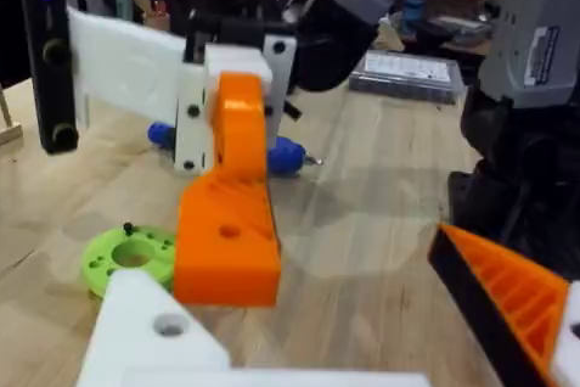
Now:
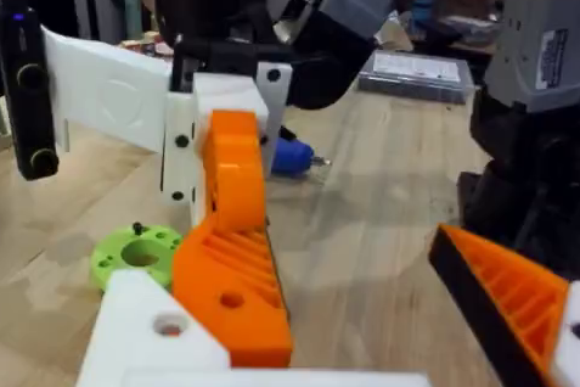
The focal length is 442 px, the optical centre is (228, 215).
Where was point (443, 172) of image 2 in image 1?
[433, 171]
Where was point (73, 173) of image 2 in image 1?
[64, 173]
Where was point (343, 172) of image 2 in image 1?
[335, 171]
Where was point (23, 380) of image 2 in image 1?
[12, 382]
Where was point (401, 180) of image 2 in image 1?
[392, 179]
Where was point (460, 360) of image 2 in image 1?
[451, 358]
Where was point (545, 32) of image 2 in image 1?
[538, 28]
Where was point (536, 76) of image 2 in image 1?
[525, 71]
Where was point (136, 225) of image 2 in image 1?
[127, 226]
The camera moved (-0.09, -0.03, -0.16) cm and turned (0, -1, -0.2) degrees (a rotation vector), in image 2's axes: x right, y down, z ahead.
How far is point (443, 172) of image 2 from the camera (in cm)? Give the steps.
In image 1: (433, 171)
Lens distortion: small
Without the rotation = (433, 171) rotated by (0, 1, 0.2) degrees = (443, 171)
Shift in y = 171 − 172 = -1 px, too small to triangulate
Estimated depth ≈ 57.9 cm
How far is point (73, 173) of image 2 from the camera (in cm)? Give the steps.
In image 1: (64, 173)
Lens distortion: small
Without the rotation = (64, 173) rotated by (0, 1, 0.2) degrees = (73, 173)
Shift in x = 73 − 73 = 0 px, too small to triangulate
Estimated depth ≈ 54.0 cm
